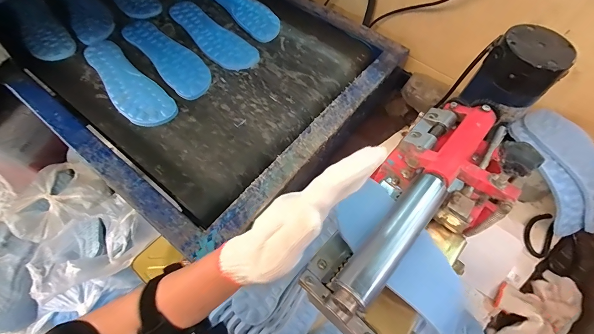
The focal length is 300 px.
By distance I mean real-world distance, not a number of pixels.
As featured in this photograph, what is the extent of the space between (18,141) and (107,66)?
67.4cm

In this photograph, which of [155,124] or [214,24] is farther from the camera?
[214,24]

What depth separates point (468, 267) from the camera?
55.9 cm

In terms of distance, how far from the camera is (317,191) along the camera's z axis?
25.2cm

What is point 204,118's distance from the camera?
555mm

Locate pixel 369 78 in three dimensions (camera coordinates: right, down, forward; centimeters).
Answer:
(14.4, -17.6, 60.4)

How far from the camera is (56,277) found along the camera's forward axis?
2.320 ft

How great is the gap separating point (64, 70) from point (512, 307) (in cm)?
91.9

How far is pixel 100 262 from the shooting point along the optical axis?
0.749 meters

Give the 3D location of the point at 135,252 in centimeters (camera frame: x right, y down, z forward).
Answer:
(-39.5, 20.9, 74.5)

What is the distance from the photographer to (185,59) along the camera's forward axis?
0.616 meters

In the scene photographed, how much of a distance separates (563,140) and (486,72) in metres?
0.220

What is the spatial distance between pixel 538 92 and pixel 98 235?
103.8 cm

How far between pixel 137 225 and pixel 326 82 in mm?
559

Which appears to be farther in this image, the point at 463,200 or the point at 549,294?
the point at 549,294

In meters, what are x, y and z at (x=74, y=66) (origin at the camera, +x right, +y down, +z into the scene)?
(-0.436, -0.197, 0.598)

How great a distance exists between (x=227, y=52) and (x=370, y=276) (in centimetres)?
54.2

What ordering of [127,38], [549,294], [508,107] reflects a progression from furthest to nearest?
[127,38], [549,294], [508,107]

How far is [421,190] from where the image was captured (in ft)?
1.076

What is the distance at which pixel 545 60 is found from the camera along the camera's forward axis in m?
0.377

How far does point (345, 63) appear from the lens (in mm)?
648

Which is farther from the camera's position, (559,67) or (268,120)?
(268,120)

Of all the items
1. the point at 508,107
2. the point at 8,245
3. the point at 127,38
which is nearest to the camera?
the point at 508,107
